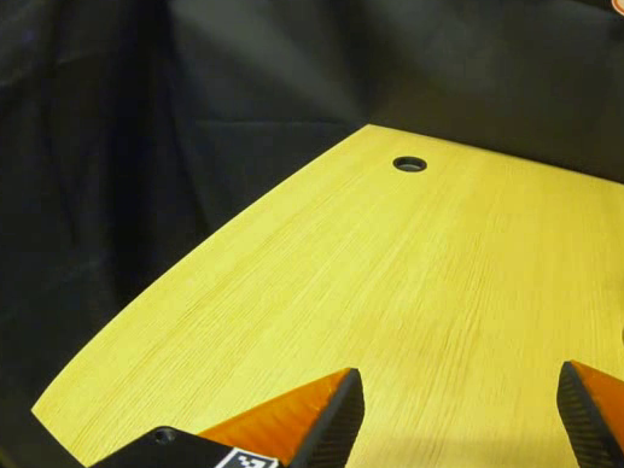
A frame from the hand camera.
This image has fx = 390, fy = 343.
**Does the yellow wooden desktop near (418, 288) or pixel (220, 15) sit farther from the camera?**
pixel (220, 15)

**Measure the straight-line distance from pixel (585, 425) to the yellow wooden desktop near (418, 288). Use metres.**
0.267 metres

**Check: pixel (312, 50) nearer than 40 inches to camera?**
yes

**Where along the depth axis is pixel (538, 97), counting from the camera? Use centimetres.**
47.8 centimetres

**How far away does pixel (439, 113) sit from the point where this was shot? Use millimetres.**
585 millimetres

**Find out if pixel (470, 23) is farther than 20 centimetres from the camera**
yes

